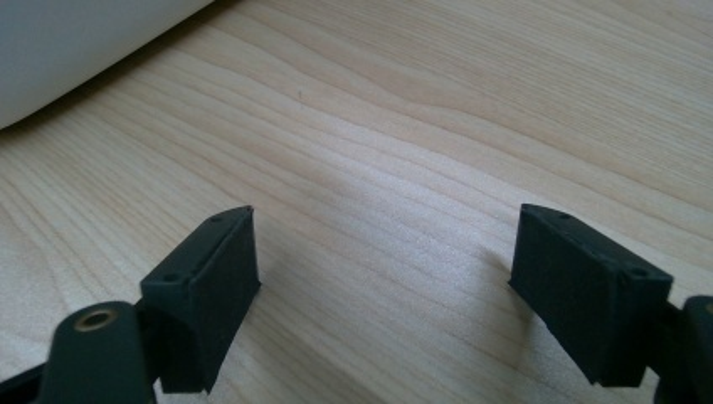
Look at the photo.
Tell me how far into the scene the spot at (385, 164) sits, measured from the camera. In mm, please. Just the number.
131
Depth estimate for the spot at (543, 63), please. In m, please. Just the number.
0.159
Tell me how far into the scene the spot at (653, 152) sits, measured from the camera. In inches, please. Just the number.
5.3
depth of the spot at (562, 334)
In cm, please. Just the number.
7.5
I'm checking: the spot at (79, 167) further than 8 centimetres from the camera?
Yep.
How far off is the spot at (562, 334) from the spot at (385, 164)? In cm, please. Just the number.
7.6
